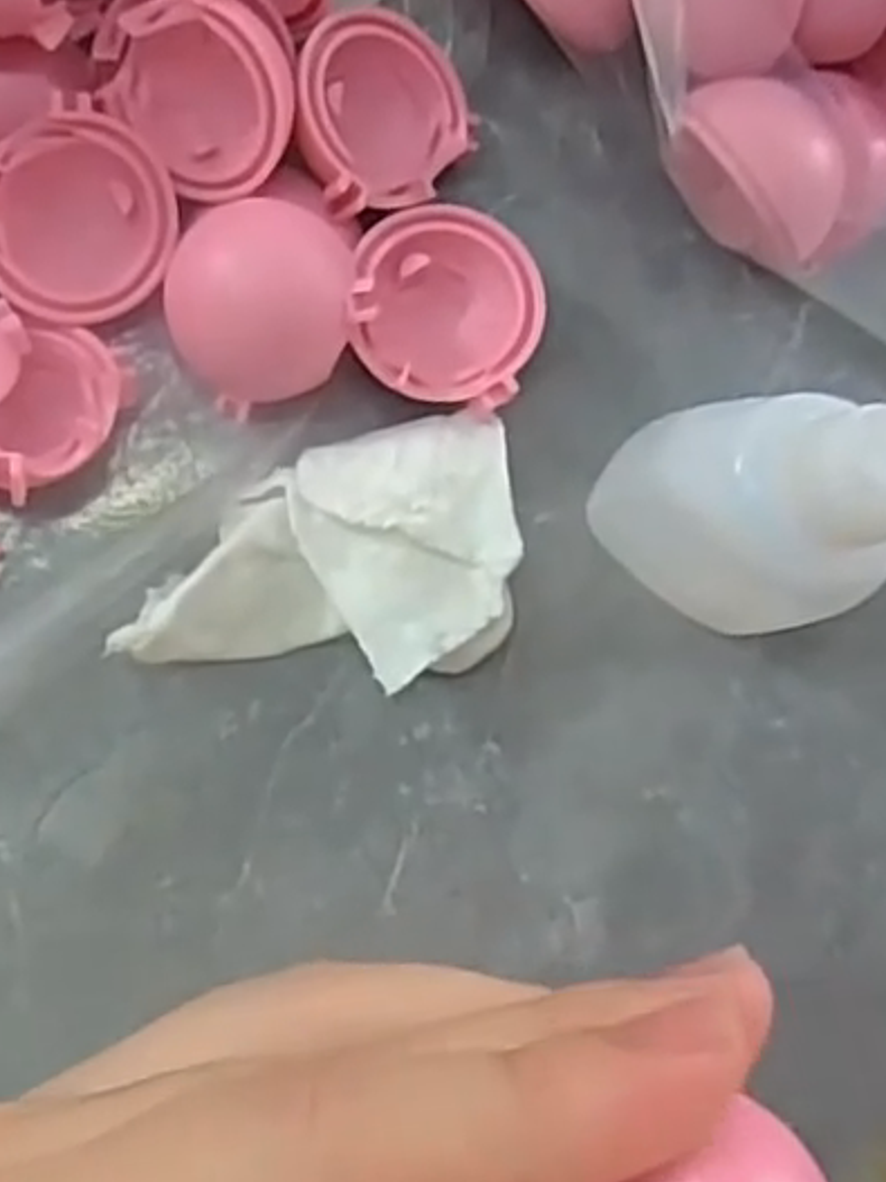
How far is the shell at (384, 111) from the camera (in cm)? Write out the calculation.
Edge pixels: (384, 8), (384, 211)
Physical size ≈ 3.1 cm
Size in pixels = 211 − 8 = 203 px
Focal length ≈ 1320 px
Depth = focal length × physical size / size in pixels = 1320 × 3.1 / 203 = 20.2 cm
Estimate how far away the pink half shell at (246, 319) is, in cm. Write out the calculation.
Edge pixels: (244, 198), (244, 416)
Physical size ≈ 3.2 cm
Size in pixels = 416 − 198 = 218 px
Depth = focal length × physical size / size in pixels = 1320 × 3.2 / 218 = 19.4 cm
